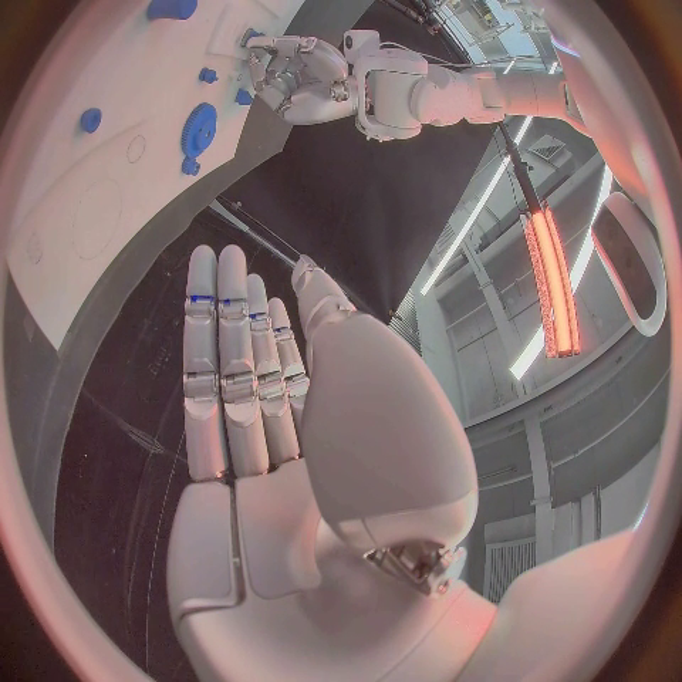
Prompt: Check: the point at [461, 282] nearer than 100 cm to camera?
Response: No

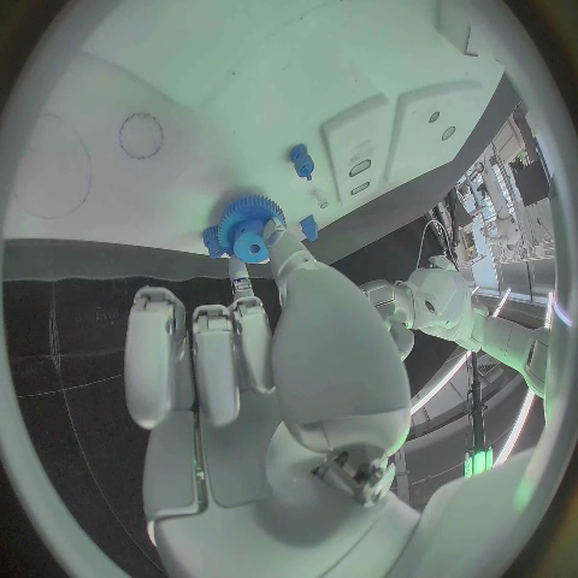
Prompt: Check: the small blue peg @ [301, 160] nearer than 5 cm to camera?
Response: No

